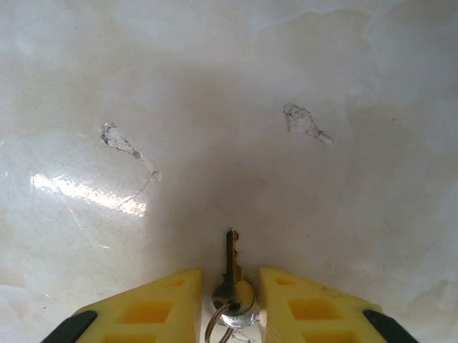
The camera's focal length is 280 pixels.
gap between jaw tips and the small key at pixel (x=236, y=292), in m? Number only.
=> 0.005
